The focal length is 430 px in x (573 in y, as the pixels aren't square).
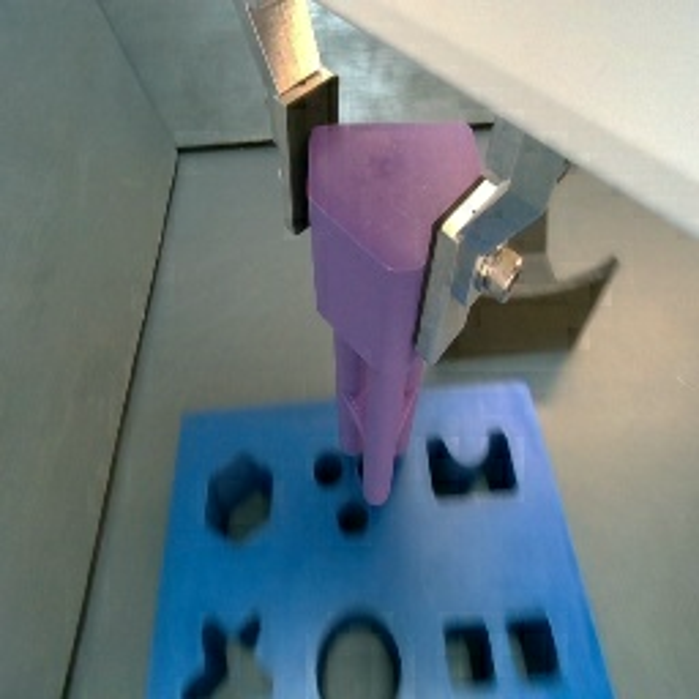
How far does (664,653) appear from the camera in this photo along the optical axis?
0.25m

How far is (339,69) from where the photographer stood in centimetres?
45.0

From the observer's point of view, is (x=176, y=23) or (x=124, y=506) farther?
(x=176, y=23)

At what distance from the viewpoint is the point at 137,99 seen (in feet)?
1.43

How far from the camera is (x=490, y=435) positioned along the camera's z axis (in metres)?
0.26

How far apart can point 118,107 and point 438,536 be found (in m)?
0.41

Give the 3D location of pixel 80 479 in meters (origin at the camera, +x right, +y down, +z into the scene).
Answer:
(-0.178, 0.065, 0.289)

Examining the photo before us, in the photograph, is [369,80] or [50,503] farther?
[369,80]

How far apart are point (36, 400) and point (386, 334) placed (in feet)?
0.83

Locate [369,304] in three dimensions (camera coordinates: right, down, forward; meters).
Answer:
(0.009, -0.012, 0.138)

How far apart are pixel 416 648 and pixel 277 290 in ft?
0.81

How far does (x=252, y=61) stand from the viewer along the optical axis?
0.44 metres

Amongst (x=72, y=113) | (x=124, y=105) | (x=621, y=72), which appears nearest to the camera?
(x=621, y=72)

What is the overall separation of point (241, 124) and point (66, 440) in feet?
1.01

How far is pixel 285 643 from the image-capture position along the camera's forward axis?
0.22m

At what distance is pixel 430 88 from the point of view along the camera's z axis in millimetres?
458

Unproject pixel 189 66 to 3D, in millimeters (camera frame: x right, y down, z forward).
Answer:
(-158, -223, 441)

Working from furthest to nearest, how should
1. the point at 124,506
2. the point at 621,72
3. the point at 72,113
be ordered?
the point at 72,113, the point at 124,506, the point at 621,72

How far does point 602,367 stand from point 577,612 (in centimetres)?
17.4

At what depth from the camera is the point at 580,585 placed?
0.728 feet

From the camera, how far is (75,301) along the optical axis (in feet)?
1.04

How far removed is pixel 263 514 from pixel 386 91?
13.91 inches

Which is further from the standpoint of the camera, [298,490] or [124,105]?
[124,105]
